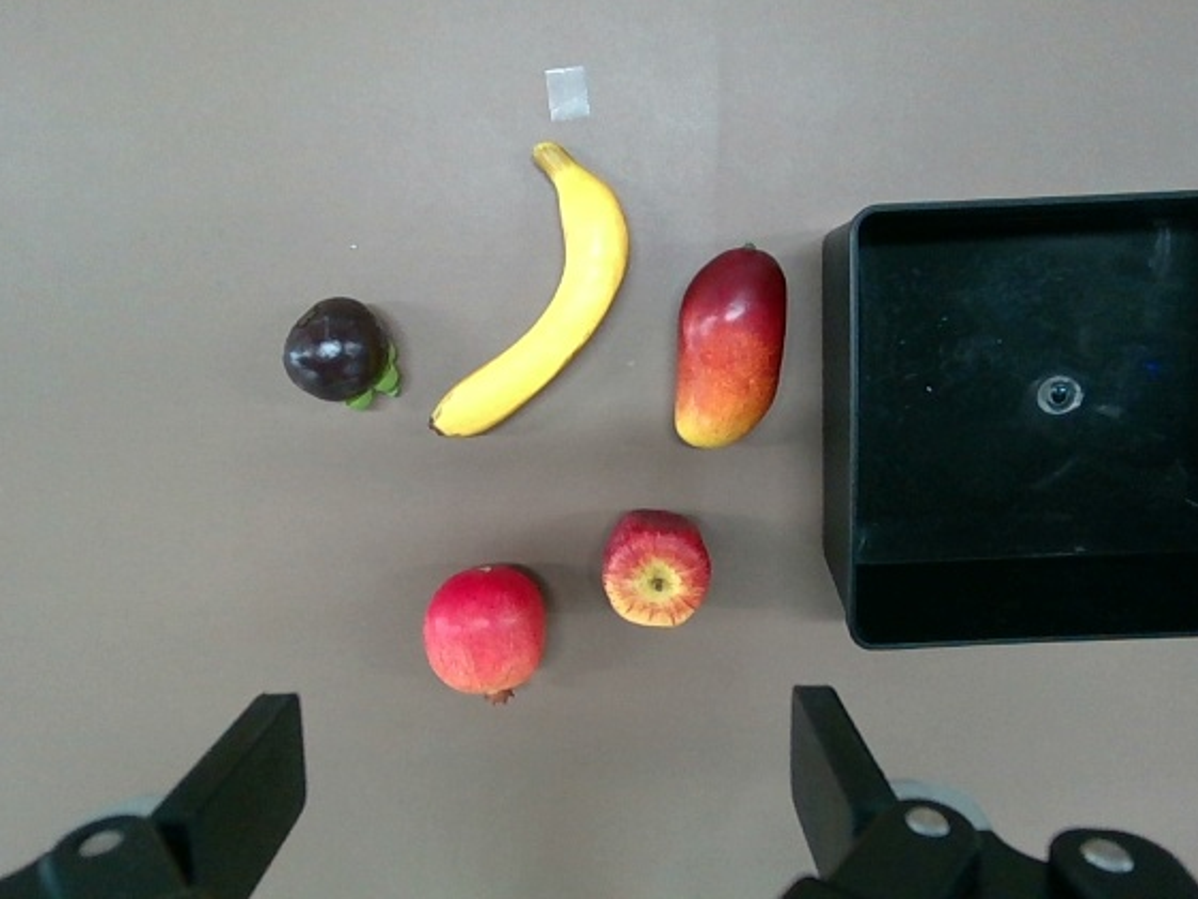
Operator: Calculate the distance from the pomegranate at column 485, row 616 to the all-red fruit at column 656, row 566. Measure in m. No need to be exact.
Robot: approx 0.11 m
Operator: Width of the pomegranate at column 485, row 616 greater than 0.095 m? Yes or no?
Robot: No
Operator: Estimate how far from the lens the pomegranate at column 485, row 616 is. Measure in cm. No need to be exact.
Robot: Looks like 50 cm.
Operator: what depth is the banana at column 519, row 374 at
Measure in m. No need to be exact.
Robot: Depth: 0.50 m.
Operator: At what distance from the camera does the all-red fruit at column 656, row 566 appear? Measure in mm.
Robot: The all-red fruit at column 656, row 566 sits about 486 mm away.
